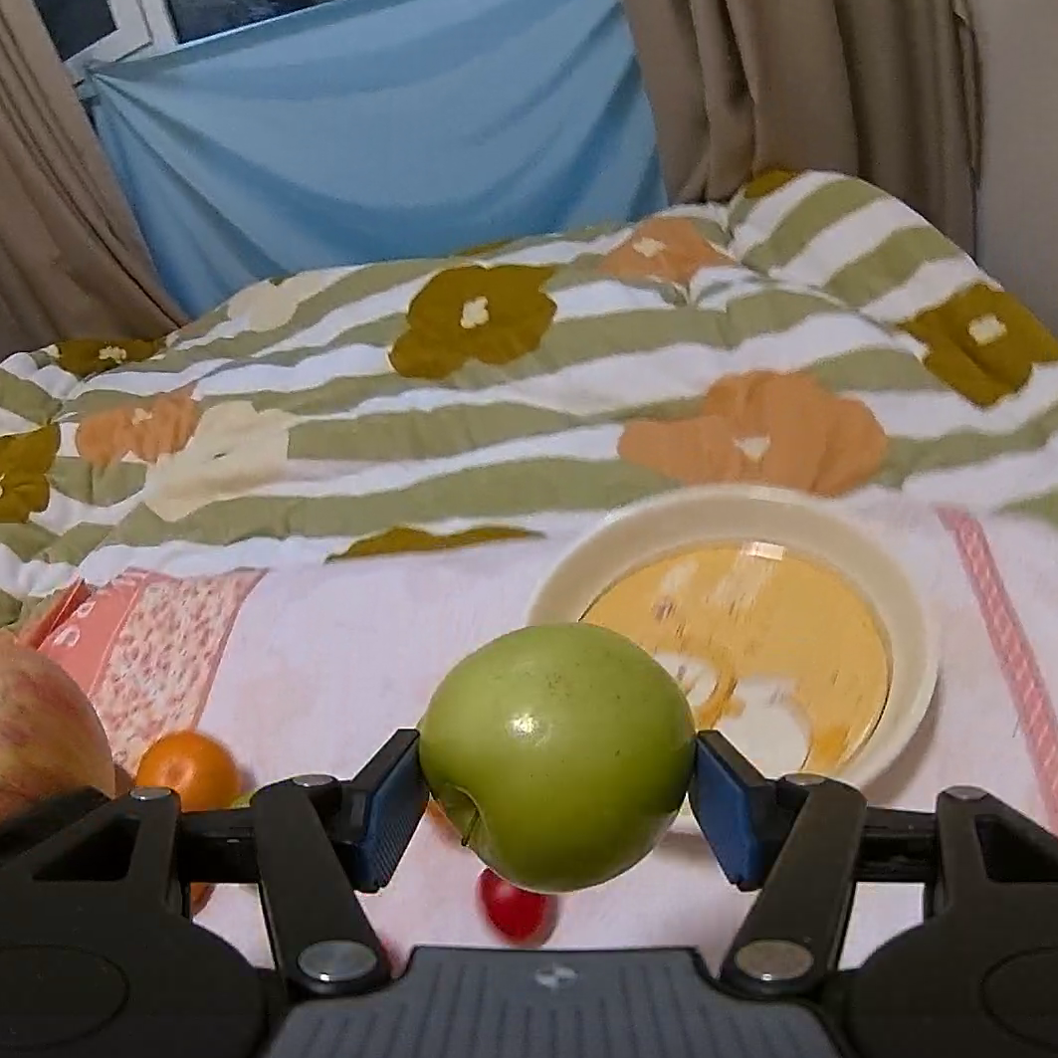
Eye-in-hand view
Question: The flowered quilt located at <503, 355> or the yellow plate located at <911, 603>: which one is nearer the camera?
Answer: the yellow plate

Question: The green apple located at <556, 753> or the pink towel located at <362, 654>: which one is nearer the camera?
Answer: the green apple

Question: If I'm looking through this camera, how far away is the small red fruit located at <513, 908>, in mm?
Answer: 276 millimetres

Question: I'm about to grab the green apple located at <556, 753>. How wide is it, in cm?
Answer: 4.6 centimetres

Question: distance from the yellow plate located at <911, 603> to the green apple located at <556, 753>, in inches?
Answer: 10.6 inches

